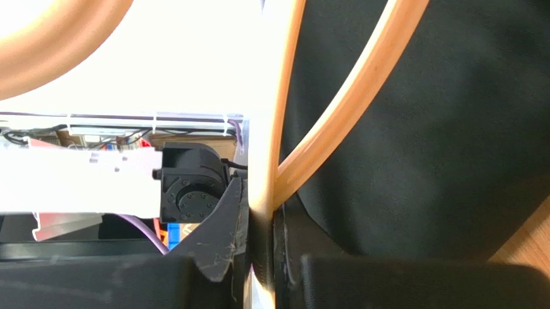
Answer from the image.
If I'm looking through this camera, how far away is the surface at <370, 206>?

Its depth is about 208 millimeters.

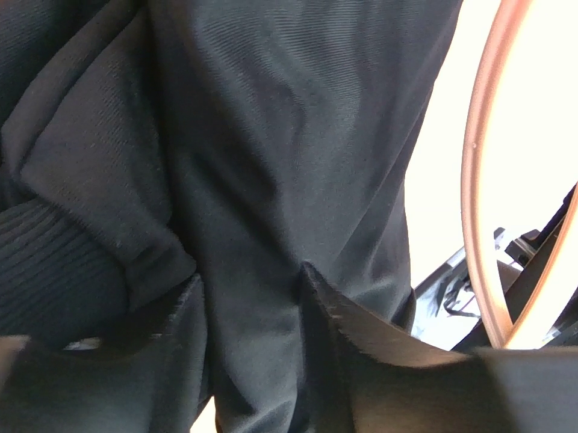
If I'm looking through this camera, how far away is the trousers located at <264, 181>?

Its depth is about 118 millimeters.

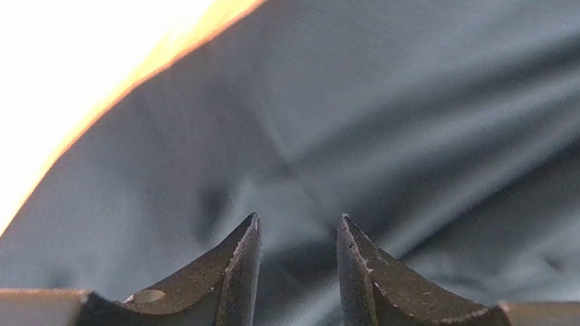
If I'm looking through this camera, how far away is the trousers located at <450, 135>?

Its depth is about 178 millimeters.

